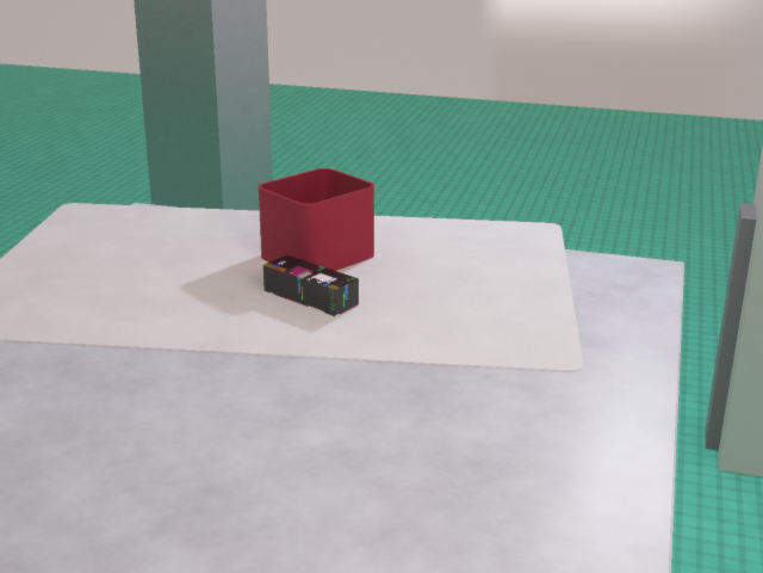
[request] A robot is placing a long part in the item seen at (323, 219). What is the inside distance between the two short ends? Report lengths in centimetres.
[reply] roughly 10.6cm
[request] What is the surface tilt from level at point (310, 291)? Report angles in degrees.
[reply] roughly 90 degrees
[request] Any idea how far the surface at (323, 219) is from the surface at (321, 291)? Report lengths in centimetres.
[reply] roughly 11.1cm
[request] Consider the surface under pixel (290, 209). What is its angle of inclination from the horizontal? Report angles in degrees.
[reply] roughly 90 degrees
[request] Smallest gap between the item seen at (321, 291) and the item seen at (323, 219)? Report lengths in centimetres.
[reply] roughly 1.7cm
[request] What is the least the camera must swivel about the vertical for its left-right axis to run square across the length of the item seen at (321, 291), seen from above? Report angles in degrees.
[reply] roughly 52 degrees
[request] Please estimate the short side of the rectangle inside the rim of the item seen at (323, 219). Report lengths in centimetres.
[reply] roughly 9.2cm
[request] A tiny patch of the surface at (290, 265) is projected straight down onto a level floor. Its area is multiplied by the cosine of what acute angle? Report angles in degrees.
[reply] roughly 1 degree
